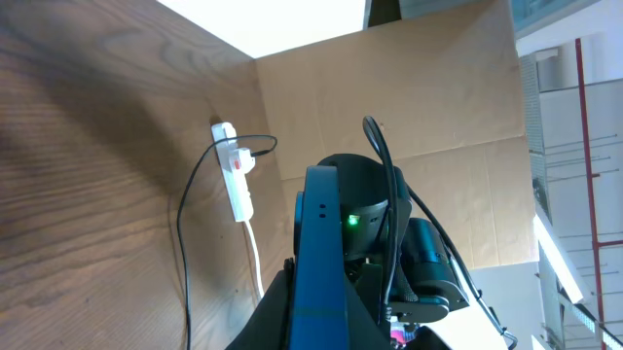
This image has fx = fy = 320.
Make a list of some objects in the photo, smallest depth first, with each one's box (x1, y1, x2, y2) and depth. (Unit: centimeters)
- white power strip: [211, 122, 255, 222], 62.6 cm
- white power plug: [229, 148, 255, 174], 62.8 cm
- cardboard panel: [257, 1, 524, 179], 93.1 cm
- cardboard panel: [395, 137, 538, 268], 98.0 cm
- fluorescent ceiling light: [533, 204, 590, 303], 242.3 cm

